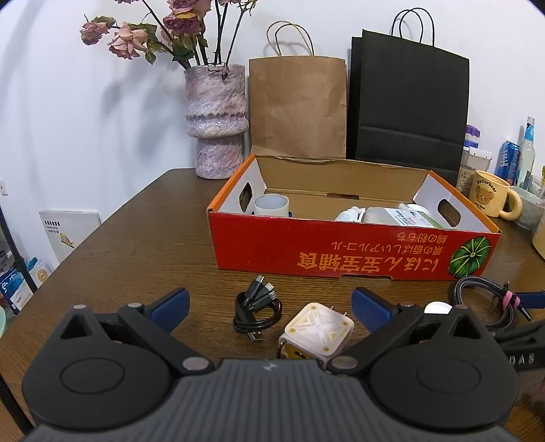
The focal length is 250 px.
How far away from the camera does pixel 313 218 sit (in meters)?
0.380

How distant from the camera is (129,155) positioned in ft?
2.089

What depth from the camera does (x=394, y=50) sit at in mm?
359

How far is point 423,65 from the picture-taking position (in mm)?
360

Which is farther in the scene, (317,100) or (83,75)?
(83,75)

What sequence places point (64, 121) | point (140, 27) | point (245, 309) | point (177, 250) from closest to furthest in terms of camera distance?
point (245, 309)
point (177, 250)
point (140, 27)
point (64, 121)

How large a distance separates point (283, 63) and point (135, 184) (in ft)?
1.767

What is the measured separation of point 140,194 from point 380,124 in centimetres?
50.1

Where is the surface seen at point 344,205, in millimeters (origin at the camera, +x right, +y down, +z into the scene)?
(126, -36, 420)

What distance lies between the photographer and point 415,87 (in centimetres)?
38.6

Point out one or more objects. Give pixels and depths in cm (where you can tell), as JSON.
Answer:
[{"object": "red cardboard box", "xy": [341, 252], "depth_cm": 23.9}, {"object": "brown paper bag", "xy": [298, 105], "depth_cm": 48.0}, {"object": "white charger plug", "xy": [317, 332], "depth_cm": 16.3}, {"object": "black paper bag", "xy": [407, 102], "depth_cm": 40.4}, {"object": "small black cable", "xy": [258, 304]}, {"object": "white cup", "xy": [271, 205], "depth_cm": 33.3}]

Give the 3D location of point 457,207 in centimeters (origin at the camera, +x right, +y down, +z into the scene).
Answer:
(27.5, -2.9, 29.9)

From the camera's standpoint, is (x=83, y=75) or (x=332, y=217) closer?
(x=332, y=217)

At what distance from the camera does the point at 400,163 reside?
46.2 cm

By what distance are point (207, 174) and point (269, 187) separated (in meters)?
0.154

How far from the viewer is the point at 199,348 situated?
18.5 cm

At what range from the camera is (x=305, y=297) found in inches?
9.38

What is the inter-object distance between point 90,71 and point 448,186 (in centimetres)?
93.5
